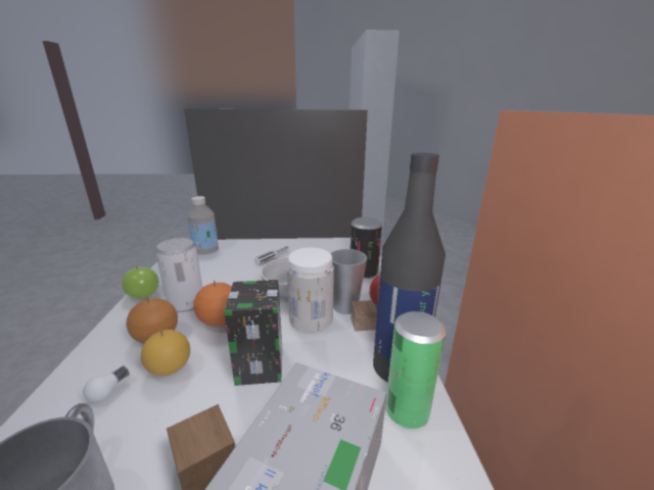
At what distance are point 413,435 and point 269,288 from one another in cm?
24.9

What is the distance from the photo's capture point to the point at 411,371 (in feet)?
1.14

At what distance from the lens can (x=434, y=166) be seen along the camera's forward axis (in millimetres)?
350

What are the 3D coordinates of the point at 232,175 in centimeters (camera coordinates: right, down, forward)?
(-31.5, -23.3, 108.8)

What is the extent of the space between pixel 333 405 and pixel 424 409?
11.9 centimetres

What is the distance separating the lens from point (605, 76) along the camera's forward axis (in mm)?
1982

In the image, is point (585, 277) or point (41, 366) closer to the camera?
point (585, 277)

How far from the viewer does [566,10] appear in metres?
2.07

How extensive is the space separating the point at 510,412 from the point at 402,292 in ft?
2.16

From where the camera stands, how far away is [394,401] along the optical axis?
0.38 metres

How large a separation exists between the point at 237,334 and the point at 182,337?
0.11 metres

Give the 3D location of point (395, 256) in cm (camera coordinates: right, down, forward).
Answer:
(8.0, 1.4, 37.9)

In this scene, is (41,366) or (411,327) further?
(41,366)

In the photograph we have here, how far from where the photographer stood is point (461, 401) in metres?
1.07

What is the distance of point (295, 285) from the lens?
509 millimetres

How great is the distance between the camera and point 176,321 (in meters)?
0.52

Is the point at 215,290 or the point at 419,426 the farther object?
the point at 215,290
